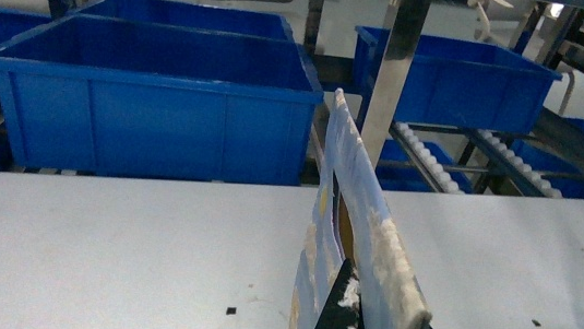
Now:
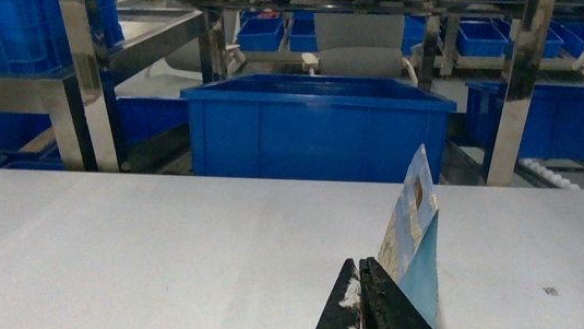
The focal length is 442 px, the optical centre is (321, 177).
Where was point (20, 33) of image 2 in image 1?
out of view
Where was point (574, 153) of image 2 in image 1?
[448, 118]
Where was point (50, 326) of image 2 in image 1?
out of view
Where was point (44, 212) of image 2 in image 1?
out of view
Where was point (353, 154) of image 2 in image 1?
[207, 142]
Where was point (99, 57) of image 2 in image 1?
out of view
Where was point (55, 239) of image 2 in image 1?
out of view
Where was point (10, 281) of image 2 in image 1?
out of view
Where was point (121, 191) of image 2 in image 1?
out of view
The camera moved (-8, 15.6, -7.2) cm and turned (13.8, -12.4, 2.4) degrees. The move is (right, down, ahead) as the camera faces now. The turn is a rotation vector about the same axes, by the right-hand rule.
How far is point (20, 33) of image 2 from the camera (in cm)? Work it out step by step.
In image 1: out of view, so can't triangulate
Estimated depth ~ 70.1 cm
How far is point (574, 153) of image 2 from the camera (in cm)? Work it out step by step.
In image 1: (448, 118)
Lens distortion: small
Without the rotation = (448, 118) rotated by (-13.8, 12.4, -2.4) degrees = (559, 217)
Disparity in y = 217 - 153 = 64 px
Pixels from centre = 217 - 177 = 40 px
Depth = (focal length * move down - pixels from centre * move ahead) / disparity = (442 * 15.6 - 40 * (-7.2)) / 64 = (6895.2 - (-288)) / 64 = 7183.2 / 64 = 112.2 cm
